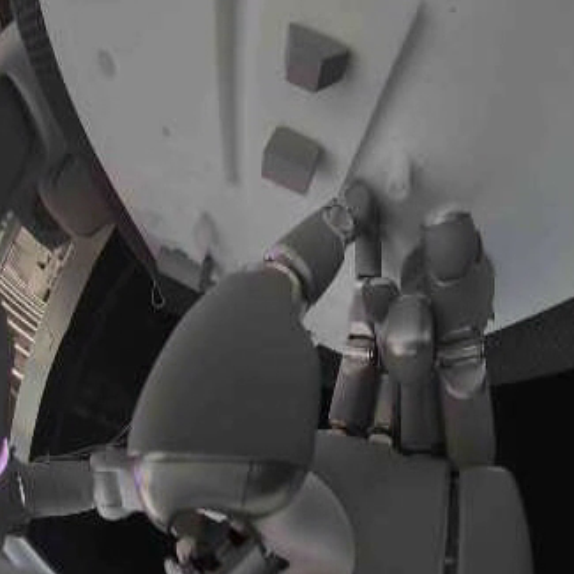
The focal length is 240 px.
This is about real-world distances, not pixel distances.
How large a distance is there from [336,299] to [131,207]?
242mm

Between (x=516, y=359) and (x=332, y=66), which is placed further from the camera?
(x=516, y=359)

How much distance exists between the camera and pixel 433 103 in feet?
0.22

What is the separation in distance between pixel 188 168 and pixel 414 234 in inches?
5.82

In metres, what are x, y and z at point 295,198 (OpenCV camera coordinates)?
(0.004, -0.040, 0.133)

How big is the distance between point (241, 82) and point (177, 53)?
1.28 inches

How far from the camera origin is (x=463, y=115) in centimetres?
6.5

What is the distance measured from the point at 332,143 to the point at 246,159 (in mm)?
57

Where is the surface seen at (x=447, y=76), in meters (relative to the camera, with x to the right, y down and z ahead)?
(0.054, -0.060, 0.059)

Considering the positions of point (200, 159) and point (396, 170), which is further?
point (200, 159)

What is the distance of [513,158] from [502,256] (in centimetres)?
5.5

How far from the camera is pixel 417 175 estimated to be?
0.09m

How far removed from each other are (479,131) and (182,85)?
13.3 centimetres

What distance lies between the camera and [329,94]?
0.257 ft

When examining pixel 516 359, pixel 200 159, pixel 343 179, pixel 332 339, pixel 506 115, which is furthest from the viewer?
pixel 332 339

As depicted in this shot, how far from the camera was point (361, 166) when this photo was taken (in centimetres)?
10.5

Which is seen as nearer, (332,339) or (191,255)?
(191,255)

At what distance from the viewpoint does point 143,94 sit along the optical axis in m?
0.11

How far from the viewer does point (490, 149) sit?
6.7cm

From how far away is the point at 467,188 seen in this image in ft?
0.28

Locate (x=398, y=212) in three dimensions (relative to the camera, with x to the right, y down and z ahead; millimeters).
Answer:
(58, -32, 114)

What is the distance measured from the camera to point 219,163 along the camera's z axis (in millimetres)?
132

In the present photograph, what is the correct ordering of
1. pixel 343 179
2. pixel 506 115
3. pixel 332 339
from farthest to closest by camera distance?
1. pixel 332 339
2. pixel 343 179
3. pixel 506 115
